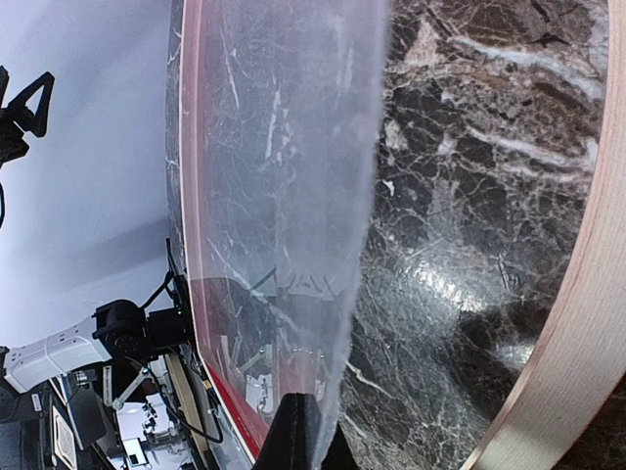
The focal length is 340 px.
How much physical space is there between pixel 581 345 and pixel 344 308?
0.307 feet

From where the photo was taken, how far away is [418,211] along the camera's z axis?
94mm

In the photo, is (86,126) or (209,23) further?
(86,126)

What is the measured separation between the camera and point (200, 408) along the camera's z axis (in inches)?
26.22

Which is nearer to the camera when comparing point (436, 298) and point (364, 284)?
point (436, 298)

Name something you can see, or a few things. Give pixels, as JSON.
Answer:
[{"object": "clear sheet", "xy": [284, 196]}]

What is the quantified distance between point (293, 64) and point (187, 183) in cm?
25.5

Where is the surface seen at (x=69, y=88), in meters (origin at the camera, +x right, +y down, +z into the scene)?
(-0.396, -0.249, 0.434)

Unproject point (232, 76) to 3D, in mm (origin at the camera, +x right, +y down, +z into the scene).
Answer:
(-49, -109, 210)

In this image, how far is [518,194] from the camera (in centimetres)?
6.6

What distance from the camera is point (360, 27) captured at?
9.9 centimetres

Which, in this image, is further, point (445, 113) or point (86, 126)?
point (86, 126)

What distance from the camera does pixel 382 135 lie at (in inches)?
4.00

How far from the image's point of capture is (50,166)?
0.470 meters

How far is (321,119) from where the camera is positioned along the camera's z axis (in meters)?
0.130

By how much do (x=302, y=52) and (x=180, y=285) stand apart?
1.650ft

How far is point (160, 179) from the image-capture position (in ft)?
1.956

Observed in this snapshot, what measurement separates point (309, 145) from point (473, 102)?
7.9 cm
